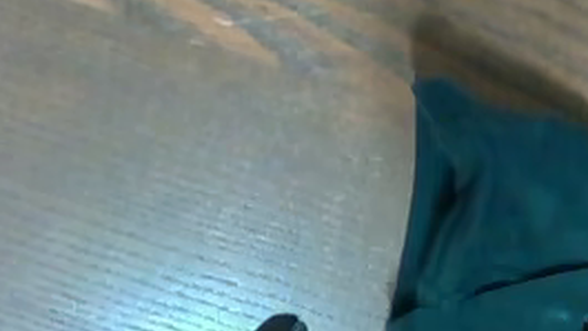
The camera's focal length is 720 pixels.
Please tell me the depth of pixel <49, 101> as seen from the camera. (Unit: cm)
27.4
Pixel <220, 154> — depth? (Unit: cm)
27.1
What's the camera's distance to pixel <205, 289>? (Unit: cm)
27.2
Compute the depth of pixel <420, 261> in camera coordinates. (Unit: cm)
26.7
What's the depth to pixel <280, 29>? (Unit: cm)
26.9
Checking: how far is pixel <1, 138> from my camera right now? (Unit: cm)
27.5
